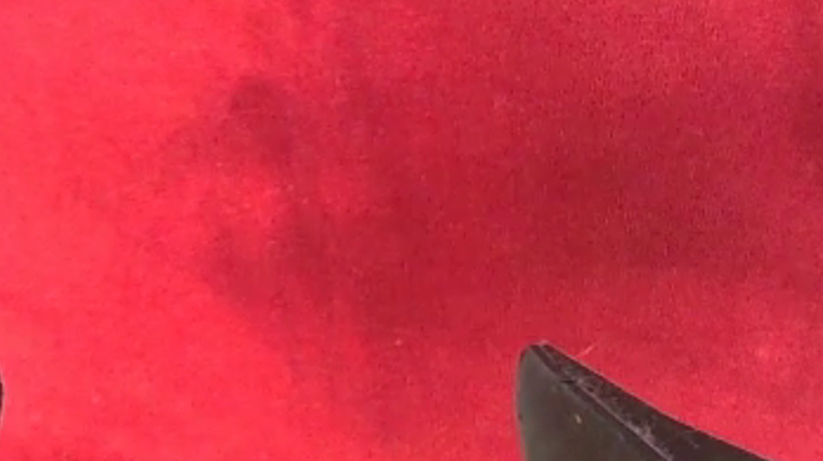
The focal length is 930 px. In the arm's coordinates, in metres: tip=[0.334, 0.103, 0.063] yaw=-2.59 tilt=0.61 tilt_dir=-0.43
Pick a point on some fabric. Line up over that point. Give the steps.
Fabric: pixel (249, 53)
Going straight down, the gripper lands at: (341, 266)
Error right in the picture ≈ -0.019 m
Error up in the picture ≈ 0.042 m
Picture right, in the arm's axes = (cos(yaw), sin(yaw)) = (cos(-2.59), sin(-2.59)) = (-0.852, -0.524)
Picture up, in the arm's axes = (-sin(yaw), cos(yaw)) = (0.524, -0.852)
Move = error right × picture right + error up × picture up = -0.019 × (-0.852, -0.524) + 0.042 × (0.524, -0.852) = (0.038, -0.026) m
New position = tip + move = (0.334, 0.103) + (0.038, -0.026) = (0.372, 0.077) m
Distance to move = √(0.038² + (-0.026)²) = 0.046 m
Lined up before moving (within 0.02 m)? 0.046 ≥ 0.02, so no
